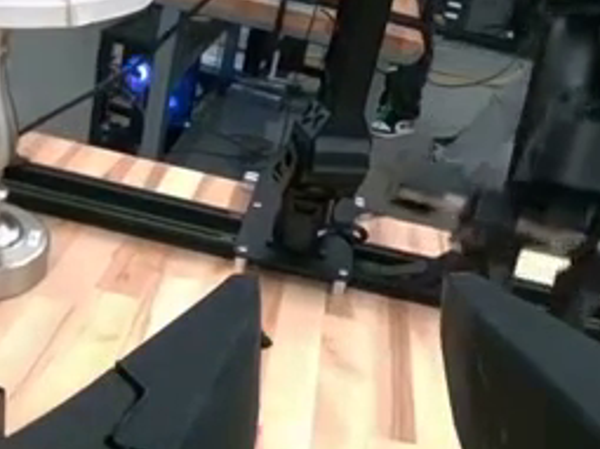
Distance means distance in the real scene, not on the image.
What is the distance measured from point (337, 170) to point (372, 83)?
0.306 feet

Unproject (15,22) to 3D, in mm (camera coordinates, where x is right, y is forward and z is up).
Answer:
(-189, 496, 135)

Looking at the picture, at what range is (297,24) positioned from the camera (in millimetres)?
2024

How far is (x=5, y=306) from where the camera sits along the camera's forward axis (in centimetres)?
67.5

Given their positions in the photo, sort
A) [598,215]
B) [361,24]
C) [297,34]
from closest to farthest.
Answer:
[598,215] < [361,24] < [297,34]

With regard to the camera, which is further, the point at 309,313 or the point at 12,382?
the point at 309,313

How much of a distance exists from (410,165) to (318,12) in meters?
1.698

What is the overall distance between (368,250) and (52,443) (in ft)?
2.683

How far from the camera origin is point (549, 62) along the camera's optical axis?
1.405 feet

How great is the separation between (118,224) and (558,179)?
55.0cm

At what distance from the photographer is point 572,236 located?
1.335 ft

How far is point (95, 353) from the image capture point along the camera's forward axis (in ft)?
2.131

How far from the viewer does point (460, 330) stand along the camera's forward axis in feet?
0.315

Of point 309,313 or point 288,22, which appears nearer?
point 309,313

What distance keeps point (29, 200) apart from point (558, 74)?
0.601 metres

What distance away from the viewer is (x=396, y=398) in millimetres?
691

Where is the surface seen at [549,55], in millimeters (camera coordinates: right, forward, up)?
(142, 430, 97)

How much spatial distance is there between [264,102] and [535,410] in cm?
317.6

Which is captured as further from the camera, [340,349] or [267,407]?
[340,349]

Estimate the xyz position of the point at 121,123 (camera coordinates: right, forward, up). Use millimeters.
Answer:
(-607, 2564, 346)

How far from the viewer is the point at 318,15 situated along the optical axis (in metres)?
2.017

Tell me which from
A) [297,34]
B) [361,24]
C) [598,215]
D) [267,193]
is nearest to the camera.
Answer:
[598,215]

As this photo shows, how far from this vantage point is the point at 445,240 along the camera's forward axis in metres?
0.969
